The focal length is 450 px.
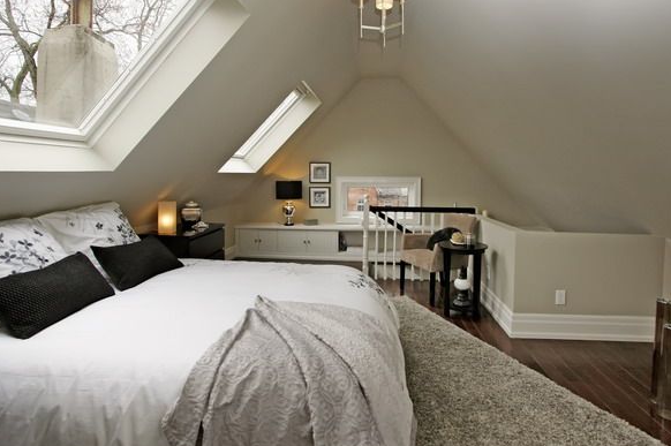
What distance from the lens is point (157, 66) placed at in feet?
8.98

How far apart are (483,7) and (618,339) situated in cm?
267

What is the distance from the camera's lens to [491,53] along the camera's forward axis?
2.93 m

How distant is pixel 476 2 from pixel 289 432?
7.93 feet

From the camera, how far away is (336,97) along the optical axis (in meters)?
6.19

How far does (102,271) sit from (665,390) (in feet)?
10.5

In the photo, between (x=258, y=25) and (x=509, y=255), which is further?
(x=509, y=255)

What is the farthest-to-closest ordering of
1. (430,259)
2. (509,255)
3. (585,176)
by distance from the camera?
(430,259) > (509,255) > (585,176)

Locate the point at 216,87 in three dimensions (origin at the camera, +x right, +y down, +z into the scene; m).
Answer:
(-0.80, -0.91, 3.02)

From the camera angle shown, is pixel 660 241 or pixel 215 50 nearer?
pixel 215 50

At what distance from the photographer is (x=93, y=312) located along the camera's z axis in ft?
6.66

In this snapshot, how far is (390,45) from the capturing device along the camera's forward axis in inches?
187

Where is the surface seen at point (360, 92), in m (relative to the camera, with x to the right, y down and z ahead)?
(0.36, -1.91, 6.59)

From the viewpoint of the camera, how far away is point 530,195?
4.82 metres

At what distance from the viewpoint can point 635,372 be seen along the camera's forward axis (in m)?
2.90

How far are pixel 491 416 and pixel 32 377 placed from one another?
2.07 metres

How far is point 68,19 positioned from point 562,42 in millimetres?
2364

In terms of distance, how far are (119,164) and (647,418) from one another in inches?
134

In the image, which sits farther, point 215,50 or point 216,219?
point 216,219

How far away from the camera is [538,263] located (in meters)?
3.53

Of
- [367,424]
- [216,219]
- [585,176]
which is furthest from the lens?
[216,219]

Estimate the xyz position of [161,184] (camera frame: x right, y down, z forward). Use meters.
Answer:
(-1.44, -0.32, 3.77)

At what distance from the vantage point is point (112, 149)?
9.49 ft
